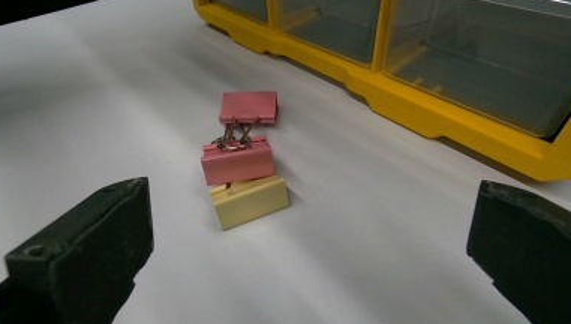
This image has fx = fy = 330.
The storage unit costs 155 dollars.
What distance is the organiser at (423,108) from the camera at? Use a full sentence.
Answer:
The picture puts the organiser at (423,108) at a depth of 21.8 centimetres.
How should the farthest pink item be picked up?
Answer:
Grip its solid body, without snagging the wires
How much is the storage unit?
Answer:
155 dollars
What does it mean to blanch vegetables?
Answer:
Boil briefly, then cool in ice water
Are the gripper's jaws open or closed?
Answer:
The jaws are wide open.
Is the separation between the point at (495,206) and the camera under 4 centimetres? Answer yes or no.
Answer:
No.
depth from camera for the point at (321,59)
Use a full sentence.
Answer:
The point at (321,59) sits 27.4 centimetres from the camera.
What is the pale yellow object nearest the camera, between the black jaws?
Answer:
A binder clip
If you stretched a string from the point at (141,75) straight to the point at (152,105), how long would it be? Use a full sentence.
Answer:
The distance from the point at (141,75) to the point at (152,105) is 6.2 centimetres.
